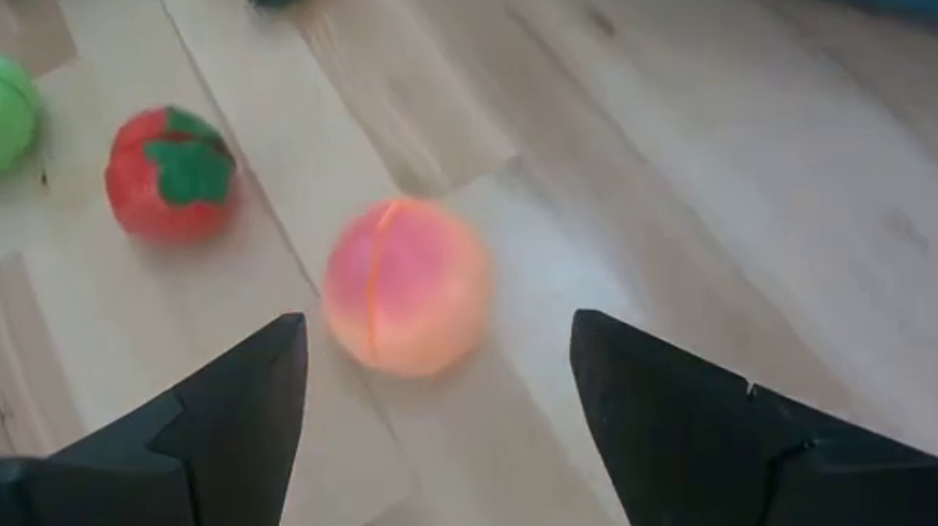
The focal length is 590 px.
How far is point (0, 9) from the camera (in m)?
0.28
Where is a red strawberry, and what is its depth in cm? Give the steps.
Pixel: (171, 158)
Opposite edges: (169, 107), (169, 240)
Span in the image = 240 - 107 = 133 px
Actual span: about 4.4 cm
Depth = focal length * actual span / span in the image = 590 * 4.4 / 133 = 19.5 cm
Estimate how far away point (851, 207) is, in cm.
19.3
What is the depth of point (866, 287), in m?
0.18
